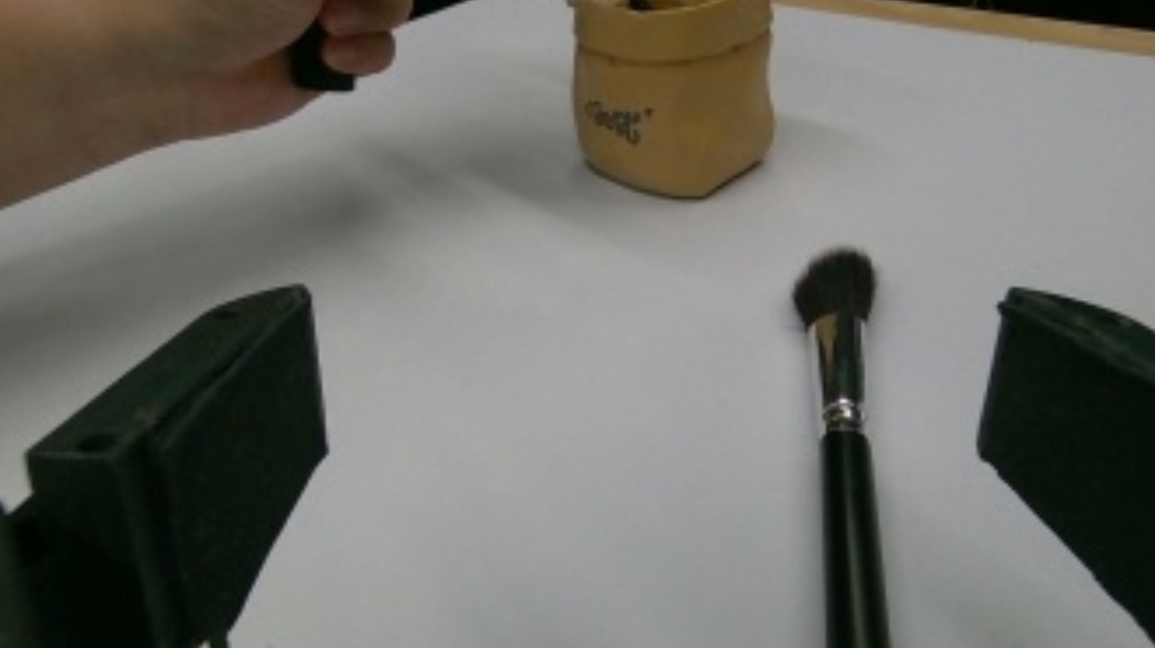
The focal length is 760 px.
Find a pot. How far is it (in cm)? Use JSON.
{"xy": [677, 82], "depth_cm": 27.9}
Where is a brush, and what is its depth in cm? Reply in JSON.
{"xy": [845, 450], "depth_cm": 17.7}
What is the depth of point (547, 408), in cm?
22.0
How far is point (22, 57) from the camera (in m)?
0.245
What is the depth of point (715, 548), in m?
0.175
